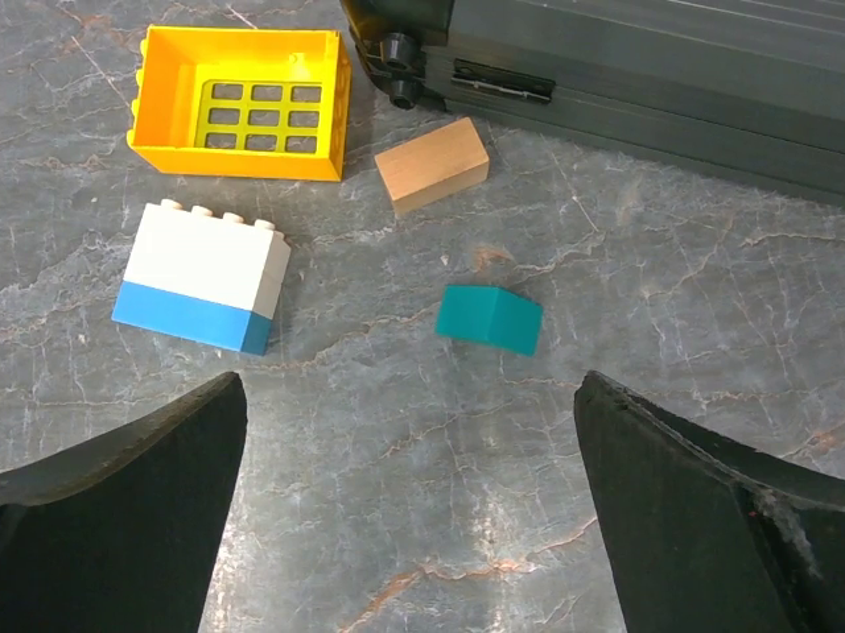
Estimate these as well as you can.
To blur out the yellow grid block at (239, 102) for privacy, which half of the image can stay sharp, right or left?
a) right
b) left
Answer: a)
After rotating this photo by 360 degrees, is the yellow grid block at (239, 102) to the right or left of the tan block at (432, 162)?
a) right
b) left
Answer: b)
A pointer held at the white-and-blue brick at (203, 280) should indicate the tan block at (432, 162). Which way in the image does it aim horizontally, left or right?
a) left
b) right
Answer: b)
